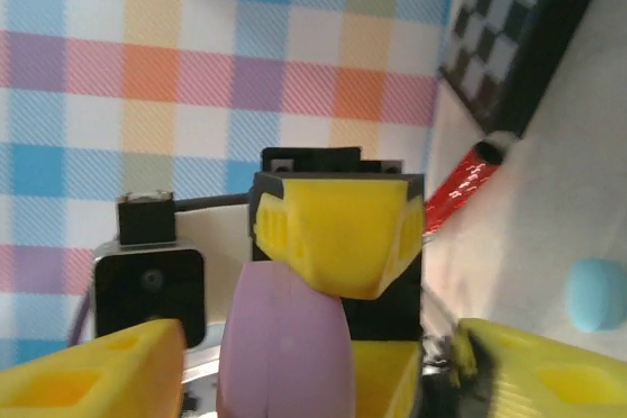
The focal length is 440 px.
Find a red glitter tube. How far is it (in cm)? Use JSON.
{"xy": [478, 165], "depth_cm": 52.0}
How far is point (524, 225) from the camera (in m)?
0.47
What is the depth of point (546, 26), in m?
0.41
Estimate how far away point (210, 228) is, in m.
0.19
